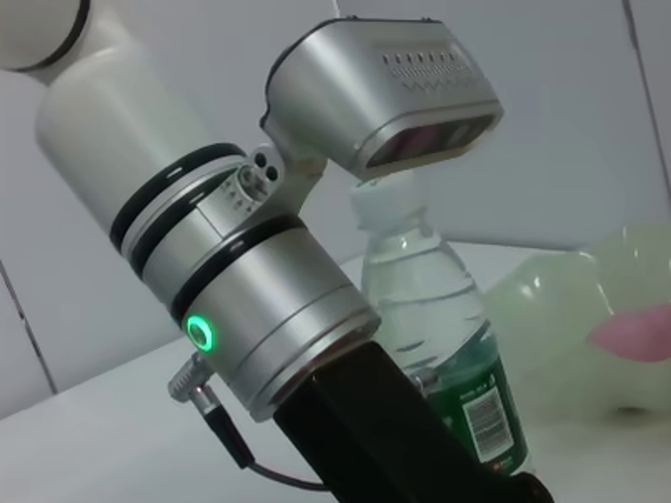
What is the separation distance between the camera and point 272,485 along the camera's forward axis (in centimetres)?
61.8

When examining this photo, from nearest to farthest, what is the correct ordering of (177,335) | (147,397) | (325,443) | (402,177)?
(325,443)
(402,177)
(147,397)
(177,335)

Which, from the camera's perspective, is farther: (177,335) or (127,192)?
(177,335)

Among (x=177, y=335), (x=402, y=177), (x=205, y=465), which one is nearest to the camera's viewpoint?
(x=402, y=177)

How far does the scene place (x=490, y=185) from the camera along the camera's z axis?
0.95 metres

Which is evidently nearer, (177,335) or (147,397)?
(147,397)

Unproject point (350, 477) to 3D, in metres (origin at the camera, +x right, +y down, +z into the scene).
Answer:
(0.005, 0.073, 0.325)

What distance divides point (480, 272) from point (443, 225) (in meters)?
0.15

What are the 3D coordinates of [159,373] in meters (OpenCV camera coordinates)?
(-0.159, 0.111, 0.921)

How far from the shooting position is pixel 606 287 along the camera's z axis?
678mm

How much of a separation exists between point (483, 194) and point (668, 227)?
0.30m

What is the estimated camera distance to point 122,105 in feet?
1.17

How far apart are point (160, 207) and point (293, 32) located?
0.73m

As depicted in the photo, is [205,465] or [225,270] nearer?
[225,270]

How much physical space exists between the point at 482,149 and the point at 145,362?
377 millimetres

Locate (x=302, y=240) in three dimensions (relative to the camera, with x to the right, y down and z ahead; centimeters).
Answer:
(-1.2, -0.4, 35.5)

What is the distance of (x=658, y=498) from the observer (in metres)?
0.47

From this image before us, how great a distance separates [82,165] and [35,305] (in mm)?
641

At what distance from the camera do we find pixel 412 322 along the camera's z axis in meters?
0.46

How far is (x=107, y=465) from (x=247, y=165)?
45.1 cm

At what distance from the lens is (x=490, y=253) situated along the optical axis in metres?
0.95

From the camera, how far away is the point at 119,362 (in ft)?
3.30

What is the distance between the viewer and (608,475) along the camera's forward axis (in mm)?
501
